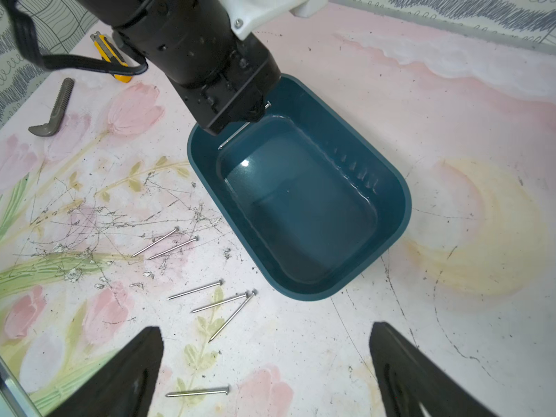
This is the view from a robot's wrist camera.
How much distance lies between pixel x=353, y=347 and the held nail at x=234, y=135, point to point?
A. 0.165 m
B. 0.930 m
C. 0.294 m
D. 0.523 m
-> C.
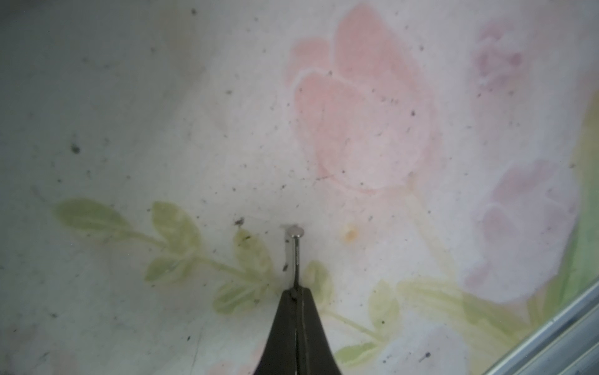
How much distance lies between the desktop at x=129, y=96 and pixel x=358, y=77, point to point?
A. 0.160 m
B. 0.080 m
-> B.
